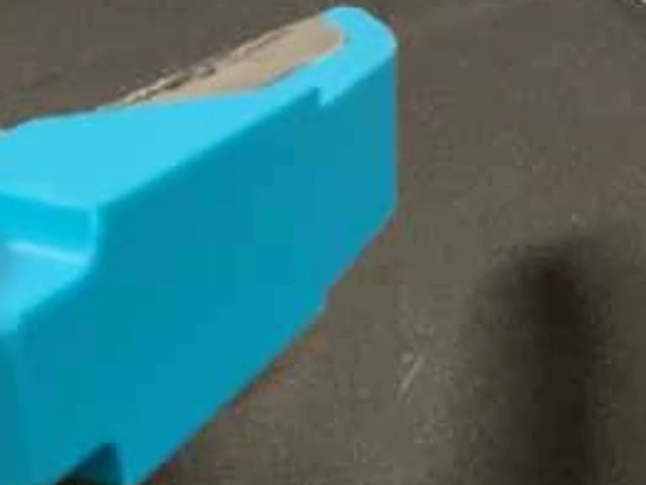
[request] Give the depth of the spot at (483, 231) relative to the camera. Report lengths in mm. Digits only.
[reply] 246
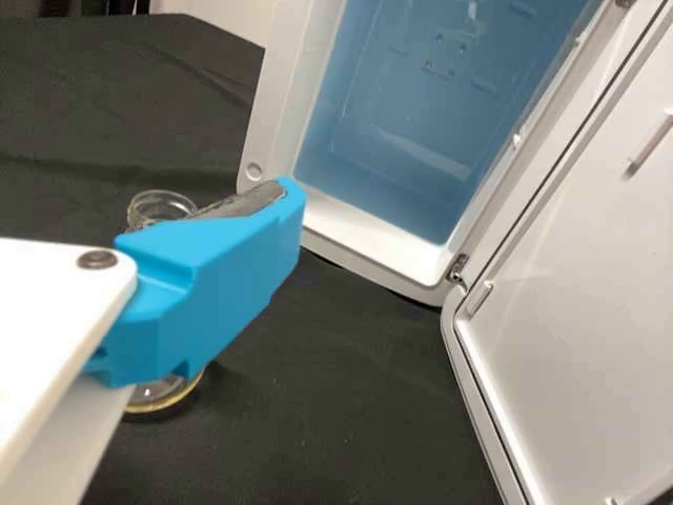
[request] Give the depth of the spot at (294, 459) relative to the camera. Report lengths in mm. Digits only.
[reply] 298
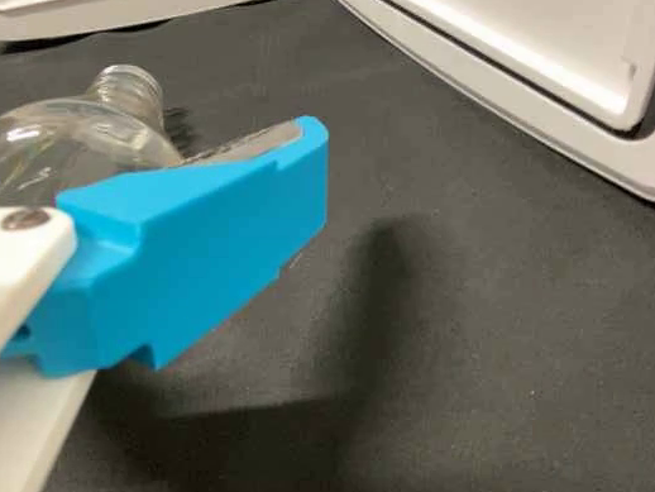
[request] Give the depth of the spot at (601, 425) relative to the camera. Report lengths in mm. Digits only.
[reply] 162
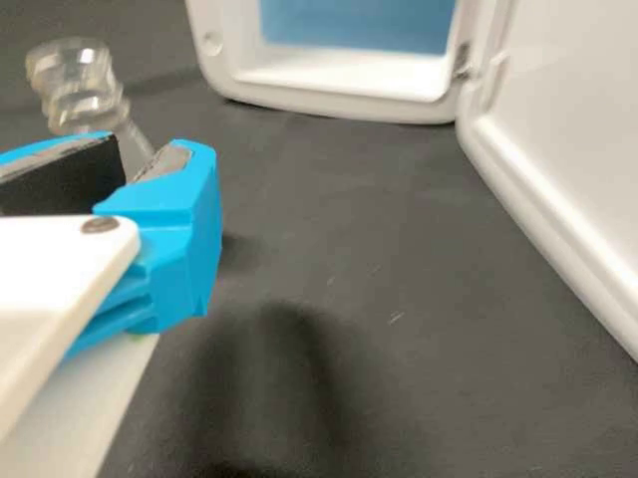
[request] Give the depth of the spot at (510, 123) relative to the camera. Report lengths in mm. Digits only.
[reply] 324
